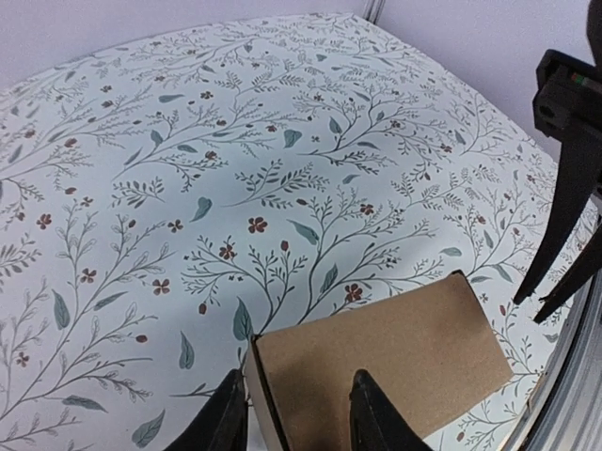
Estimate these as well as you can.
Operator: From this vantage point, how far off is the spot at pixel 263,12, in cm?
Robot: 55.0 centimeters.
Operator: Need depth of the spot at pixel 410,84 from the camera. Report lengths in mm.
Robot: 481 millimeters.
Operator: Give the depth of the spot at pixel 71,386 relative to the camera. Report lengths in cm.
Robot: 16.0 centimeters.
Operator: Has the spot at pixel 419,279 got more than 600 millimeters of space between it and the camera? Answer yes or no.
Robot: No.
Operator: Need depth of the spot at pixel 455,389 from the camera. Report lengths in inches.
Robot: 4.3 inches.
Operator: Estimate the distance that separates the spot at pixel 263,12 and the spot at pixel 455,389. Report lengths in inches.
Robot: 26.4 inches.
